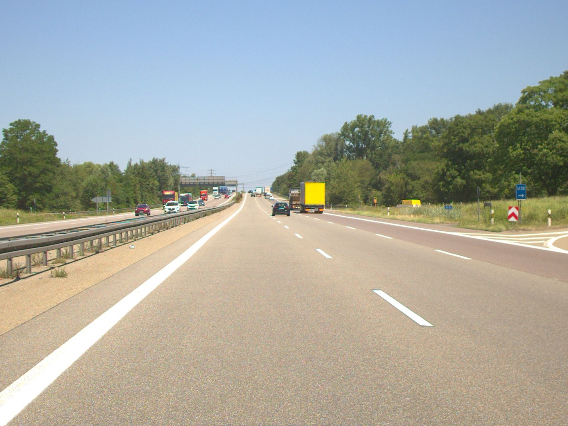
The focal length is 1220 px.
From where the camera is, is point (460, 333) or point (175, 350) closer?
point (175, 350)

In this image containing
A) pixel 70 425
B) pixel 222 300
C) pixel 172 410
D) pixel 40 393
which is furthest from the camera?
pixel 222 300

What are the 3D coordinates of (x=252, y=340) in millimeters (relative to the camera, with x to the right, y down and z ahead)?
(-346, 1400, 13406)

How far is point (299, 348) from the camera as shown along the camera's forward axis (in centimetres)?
1284

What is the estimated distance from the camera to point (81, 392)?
9.79m

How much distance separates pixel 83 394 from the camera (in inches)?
377

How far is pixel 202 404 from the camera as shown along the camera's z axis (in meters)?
9.14

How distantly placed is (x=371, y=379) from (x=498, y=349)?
278 cm

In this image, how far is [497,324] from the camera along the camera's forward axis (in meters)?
15.6

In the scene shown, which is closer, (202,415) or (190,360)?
(202,415)

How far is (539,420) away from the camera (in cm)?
866

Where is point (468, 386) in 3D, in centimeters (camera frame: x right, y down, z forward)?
(157, 146, 1036)

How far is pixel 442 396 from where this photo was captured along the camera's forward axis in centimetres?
970

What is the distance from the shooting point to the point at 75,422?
8.33 metres

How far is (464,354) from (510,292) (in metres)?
8.91

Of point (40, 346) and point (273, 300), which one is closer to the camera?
point (40, 346)

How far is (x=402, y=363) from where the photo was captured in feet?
38.3

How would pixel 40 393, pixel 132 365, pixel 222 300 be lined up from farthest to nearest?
pixel 222 300, pixel 132 365, pixel 40 393

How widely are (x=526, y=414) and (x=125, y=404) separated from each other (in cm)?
299

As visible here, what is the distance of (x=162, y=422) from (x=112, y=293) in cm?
1171

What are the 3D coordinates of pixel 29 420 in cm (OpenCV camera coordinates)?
(-178, 144, 847)

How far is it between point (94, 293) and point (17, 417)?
450 inches

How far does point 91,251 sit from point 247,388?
23.6 m
